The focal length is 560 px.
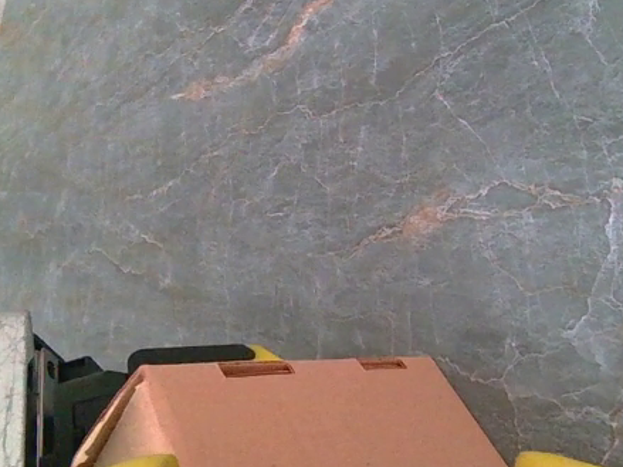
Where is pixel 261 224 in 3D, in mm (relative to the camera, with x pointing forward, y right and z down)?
(246, -21, -3)

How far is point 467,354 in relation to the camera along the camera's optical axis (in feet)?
0.549

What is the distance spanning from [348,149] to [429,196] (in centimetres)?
4.4

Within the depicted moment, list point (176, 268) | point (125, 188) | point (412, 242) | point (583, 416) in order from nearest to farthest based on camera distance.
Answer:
point (583, 416)
point (412, 242)
point (176, 268)
point (125, 188)

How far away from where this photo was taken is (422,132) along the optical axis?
0.634 ft

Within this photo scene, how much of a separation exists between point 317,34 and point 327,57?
0.014 metres

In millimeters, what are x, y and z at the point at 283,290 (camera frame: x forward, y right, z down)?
(231, -12, 24)

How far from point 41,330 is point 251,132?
24.4cm

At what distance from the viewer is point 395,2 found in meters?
0.211

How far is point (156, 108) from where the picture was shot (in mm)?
327

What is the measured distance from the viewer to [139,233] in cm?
32.0

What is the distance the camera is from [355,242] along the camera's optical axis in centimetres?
20.7

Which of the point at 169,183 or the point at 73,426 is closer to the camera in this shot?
the point at 73,426

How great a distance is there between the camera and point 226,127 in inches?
10.87

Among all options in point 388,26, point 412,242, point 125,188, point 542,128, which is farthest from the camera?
point 125,188

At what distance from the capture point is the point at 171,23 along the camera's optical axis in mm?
330

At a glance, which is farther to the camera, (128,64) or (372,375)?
(128,64)

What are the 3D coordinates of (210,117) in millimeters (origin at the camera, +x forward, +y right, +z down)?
(287, -50, -58)

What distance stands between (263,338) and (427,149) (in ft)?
0.344

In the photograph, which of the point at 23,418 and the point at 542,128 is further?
the point at 542,128

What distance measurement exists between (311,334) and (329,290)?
0.019m

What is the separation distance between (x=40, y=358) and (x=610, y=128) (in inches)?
7.20

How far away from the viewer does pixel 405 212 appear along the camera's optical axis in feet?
0.633
